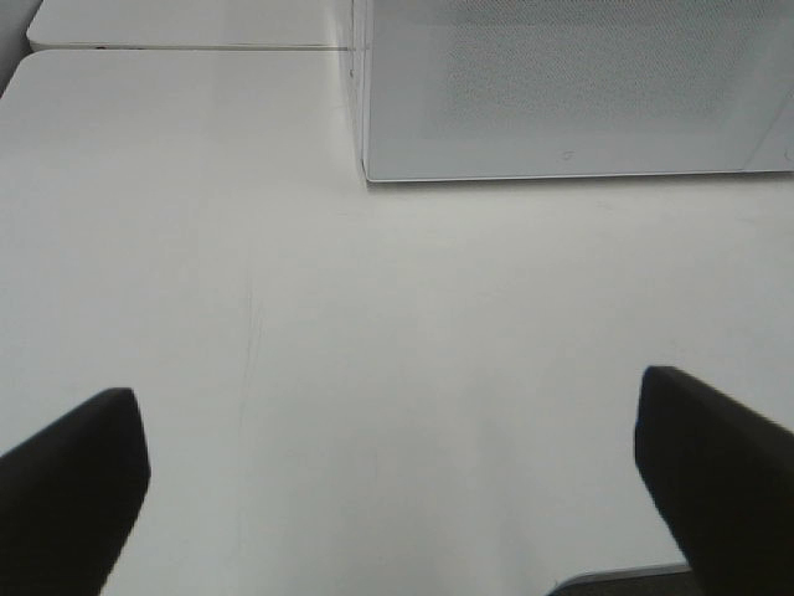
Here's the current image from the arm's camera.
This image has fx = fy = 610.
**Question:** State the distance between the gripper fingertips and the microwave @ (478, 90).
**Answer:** 39.5 centimeters.

